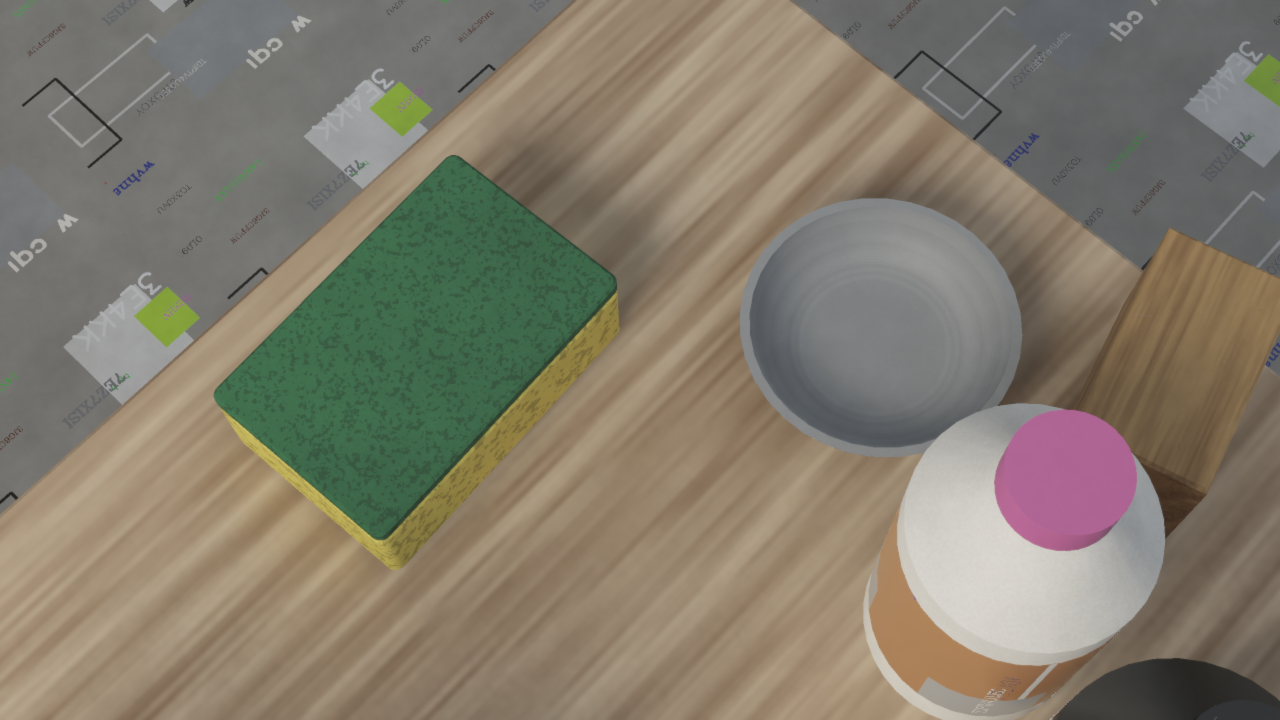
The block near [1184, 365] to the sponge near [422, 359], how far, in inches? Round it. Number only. 9
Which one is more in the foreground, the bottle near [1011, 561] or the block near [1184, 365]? bottle
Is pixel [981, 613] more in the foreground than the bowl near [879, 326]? Yep.
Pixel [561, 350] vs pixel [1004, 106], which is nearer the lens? pixel [561, 350]
